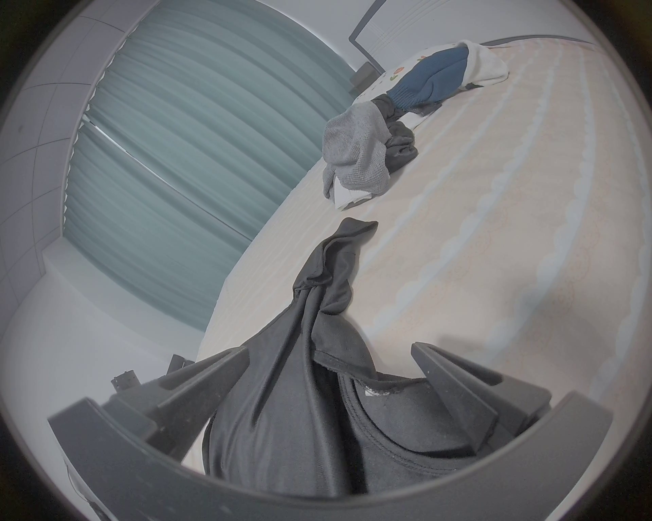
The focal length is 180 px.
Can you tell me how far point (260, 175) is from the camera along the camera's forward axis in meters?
1.271

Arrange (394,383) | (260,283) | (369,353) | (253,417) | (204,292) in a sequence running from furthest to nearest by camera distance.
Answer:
1. (204,292)
2. (260,283)
3. (253,417)
4. (369,353)
5. (394,383)

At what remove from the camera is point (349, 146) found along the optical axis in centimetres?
26.0

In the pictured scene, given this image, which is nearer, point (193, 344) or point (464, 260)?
point (464, 260)

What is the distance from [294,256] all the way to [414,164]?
29.9 centimetres

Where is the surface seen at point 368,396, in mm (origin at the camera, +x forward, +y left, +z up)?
(116, -34, -107)

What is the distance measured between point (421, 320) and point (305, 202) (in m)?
0.569

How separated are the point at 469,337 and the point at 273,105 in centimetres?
159.3

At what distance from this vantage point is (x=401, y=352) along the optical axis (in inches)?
4.76

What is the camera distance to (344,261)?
0.213 metres

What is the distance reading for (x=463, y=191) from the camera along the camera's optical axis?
146 millimetres

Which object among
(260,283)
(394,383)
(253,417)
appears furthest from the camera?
(260,283)

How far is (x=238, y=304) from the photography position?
57.2 cm

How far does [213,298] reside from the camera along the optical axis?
1804mm

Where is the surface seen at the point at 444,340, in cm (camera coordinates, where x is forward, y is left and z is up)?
(10.2, -8.4, -5.6)

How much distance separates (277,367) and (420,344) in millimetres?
197

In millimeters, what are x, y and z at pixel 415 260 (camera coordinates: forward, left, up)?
(157, -86, 0)

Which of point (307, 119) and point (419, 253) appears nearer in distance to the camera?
point (419, 253)

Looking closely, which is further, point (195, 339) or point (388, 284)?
point (195, 339)

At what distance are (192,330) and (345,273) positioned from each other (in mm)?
2733

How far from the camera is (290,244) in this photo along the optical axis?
46.6 centimetres

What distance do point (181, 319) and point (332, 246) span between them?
271.0 cm

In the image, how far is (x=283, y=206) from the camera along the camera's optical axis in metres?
1.002
